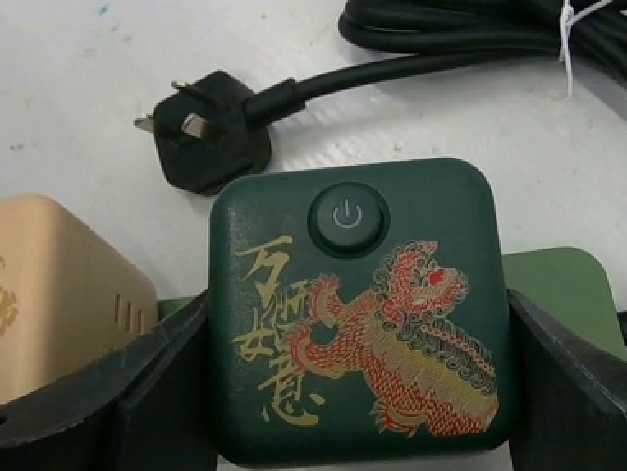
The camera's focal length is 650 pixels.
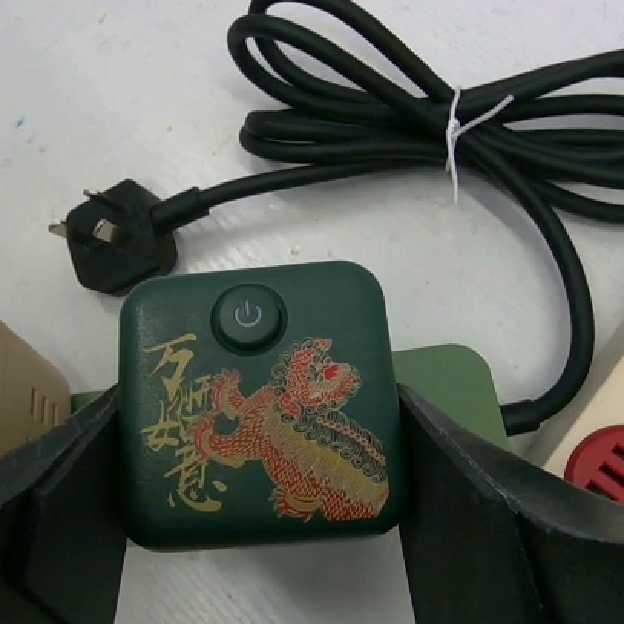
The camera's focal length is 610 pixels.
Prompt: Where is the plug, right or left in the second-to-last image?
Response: Left

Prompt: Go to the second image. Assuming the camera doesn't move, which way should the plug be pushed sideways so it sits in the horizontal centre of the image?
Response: Right

